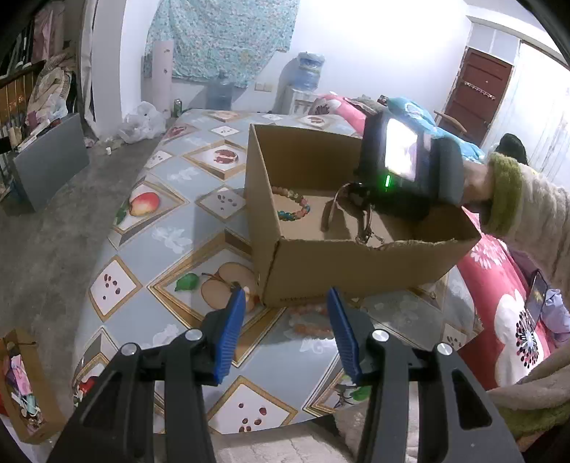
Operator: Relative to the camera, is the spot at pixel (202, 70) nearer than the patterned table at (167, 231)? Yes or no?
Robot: No.
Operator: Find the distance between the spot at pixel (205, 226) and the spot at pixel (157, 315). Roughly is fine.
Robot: 5 inches.
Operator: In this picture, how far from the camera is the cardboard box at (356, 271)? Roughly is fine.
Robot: 8 inches.
